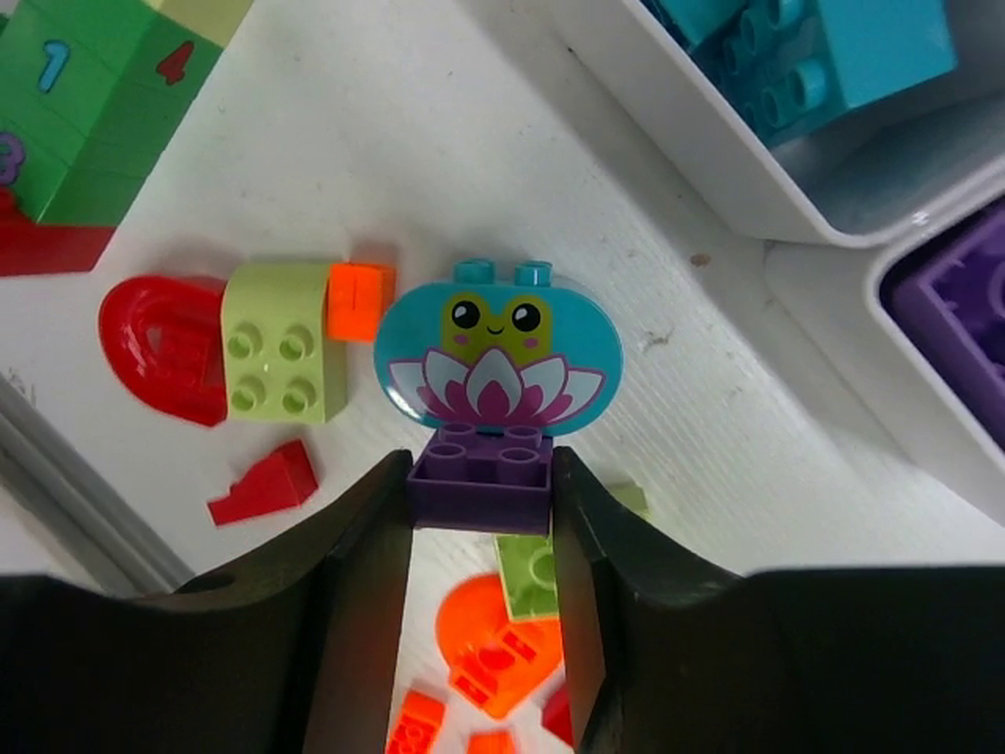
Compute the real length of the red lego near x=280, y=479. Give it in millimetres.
36 mm.
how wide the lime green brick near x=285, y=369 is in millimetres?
32 mm.
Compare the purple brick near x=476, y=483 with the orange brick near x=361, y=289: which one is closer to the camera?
The purple brick.
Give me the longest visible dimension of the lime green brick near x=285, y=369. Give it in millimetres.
48 mm.
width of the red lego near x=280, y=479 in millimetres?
16 mm.
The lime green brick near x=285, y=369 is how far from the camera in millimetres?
186 mm.
